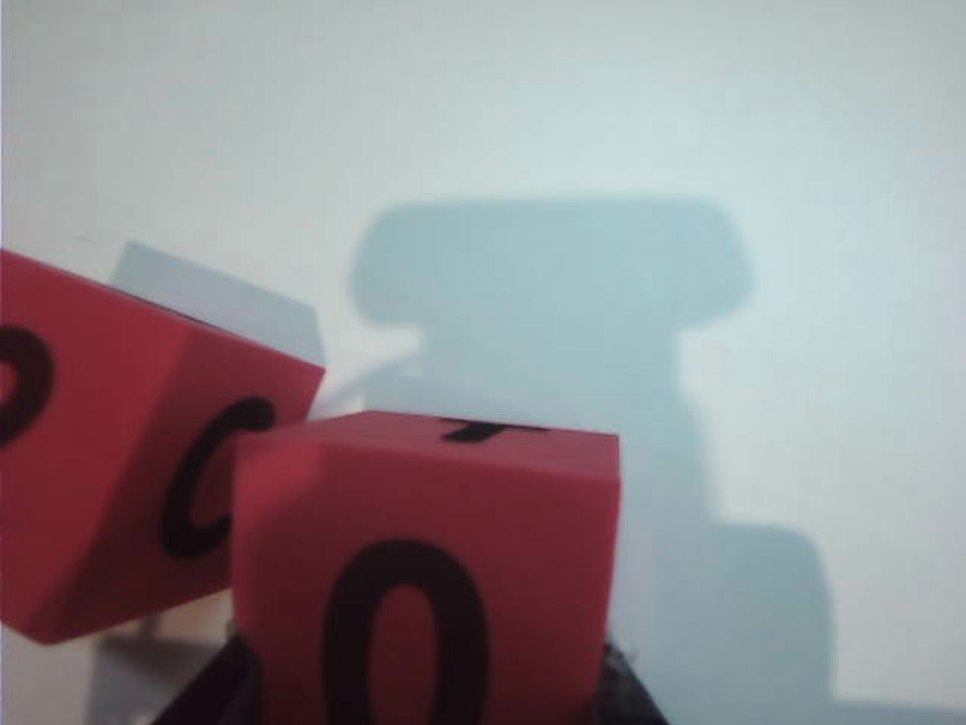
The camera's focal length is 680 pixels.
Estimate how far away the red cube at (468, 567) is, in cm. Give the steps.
Real span ≈ 4.9 cm
Edge pixels: (233, 567), (612, 567)
Apparent span = 612 - 233 = 379 px
Depth = focal length · real span / apparent span = 680 · 4.9 / 379 = 8.8 cm
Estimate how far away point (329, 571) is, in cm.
8.8
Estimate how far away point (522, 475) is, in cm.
8.4
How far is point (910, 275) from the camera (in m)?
0.135
